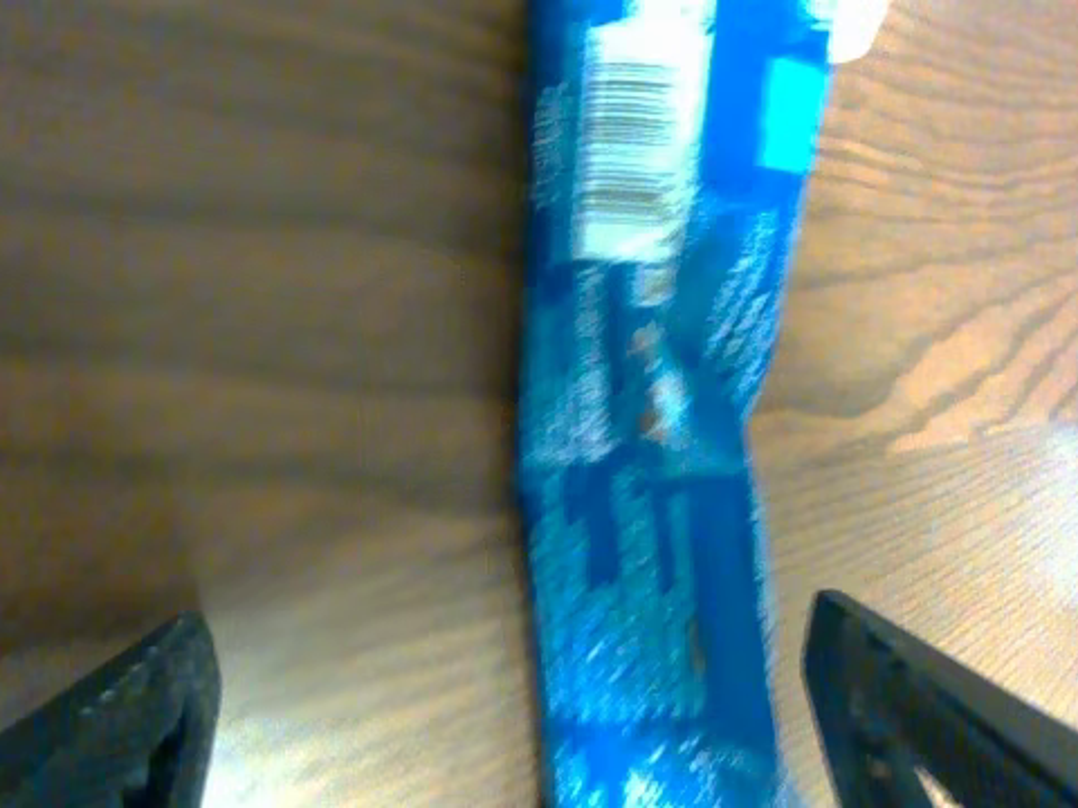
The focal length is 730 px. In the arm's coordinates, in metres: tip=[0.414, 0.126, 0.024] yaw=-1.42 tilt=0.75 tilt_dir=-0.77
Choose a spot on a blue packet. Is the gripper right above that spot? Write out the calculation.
Blue packet: at (677, 81)
Spot straight below the gripper: (374, 607)
Error right in the picture ≈ 0.043 m
Error up in the picture ≈ 0.090 m
Picture right, in the arm's axes = (cos(yaw), sin(yaw)) = (cos(-1.42), sin(-1.42)) = (0.150, -0.989)
Picture up, in the arm's axes = (-sin(yaw), cos(yaw)) = (0.989, 0.150)
Move = error right · picture right + error up · picture up = 0.043 · (0.150, -0.989) + 0.090 · (0.989, 0.150) = (0.095, -0.029) m
Target = tip + move = (0.414, 0.126) + (0.095, -0.029) = (0.509, 0.097) m
Distance to move = √(0.095² + (-0.029)²) = 0.099 m
Lined up (within 0.02 m)? 0.099 ≥ 0.02, so no
